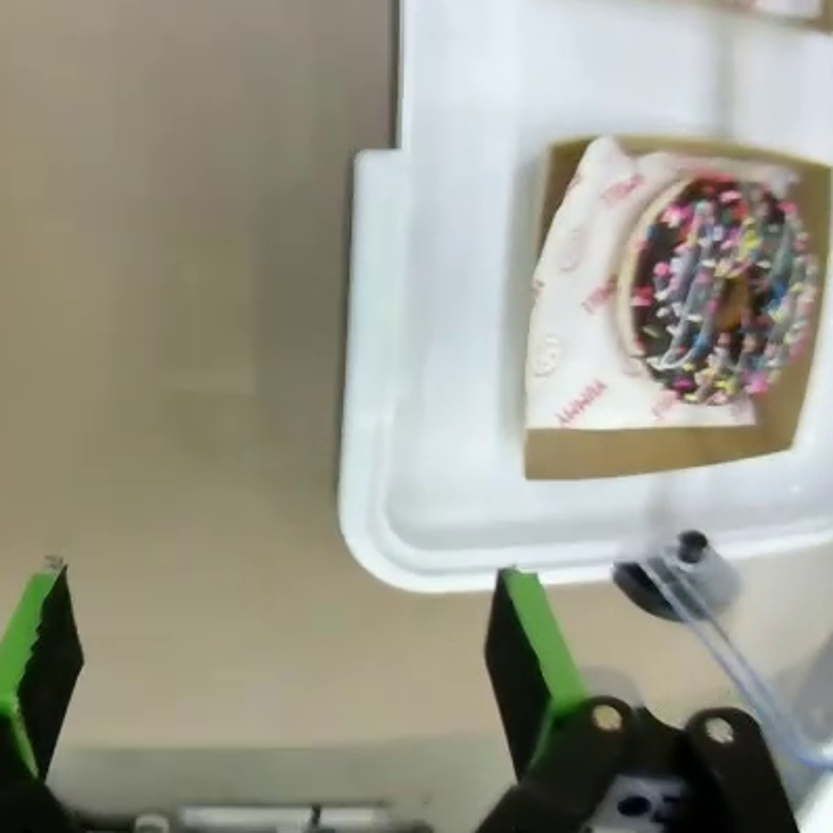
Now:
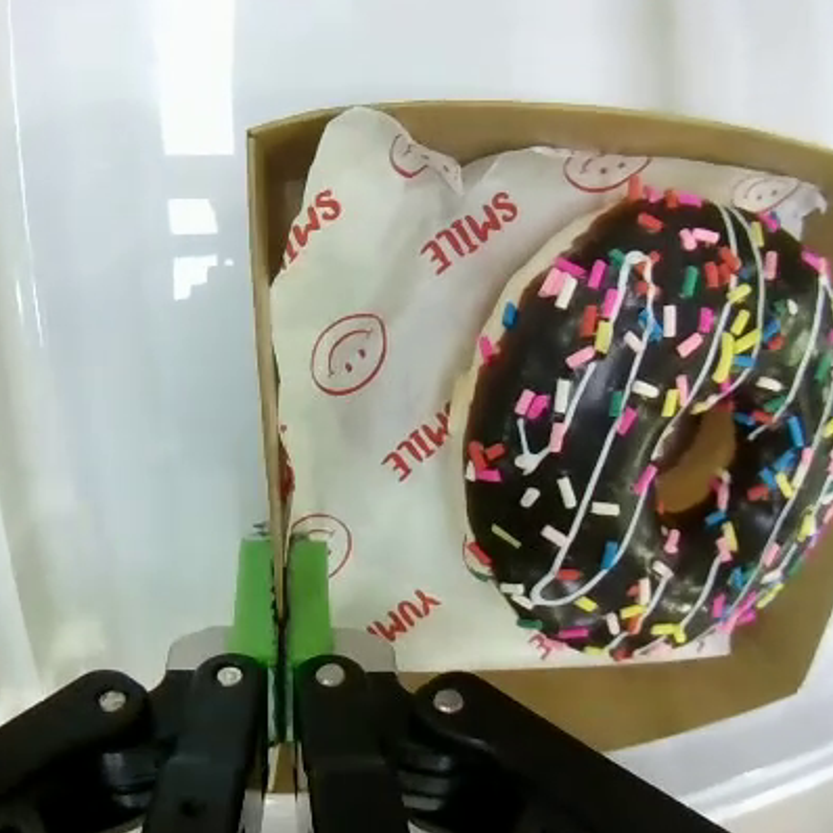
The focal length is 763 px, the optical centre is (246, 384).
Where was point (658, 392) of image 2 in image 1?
[713, 265]
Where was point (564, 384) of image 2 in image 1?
[674, 260]
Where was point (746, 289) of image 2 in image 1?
[751, 220]
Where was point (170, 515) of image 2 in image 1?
[473, 317]
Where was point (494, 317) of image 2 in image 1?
[639, 230]
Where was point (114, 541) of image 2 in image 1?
[441, 329]
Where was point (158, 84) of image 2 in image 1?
[498, 95]
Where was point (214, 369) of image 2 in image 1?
[507, 241]
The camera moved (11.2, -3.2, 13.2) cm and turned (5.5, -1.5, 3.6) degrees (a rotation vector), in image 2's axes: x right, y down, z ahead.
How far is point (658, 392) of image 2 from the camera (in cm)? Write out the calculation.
Match in image 1: (713, 265)
Lens distortion: too large to triangulate
Estimated depth ~ 11.7 cm
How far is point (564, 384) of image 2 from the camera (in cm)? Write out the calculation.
Match in image 1: (674, 260)
Lens distortion: too large to triangulate
Estimated depth ~ 11.9 cm
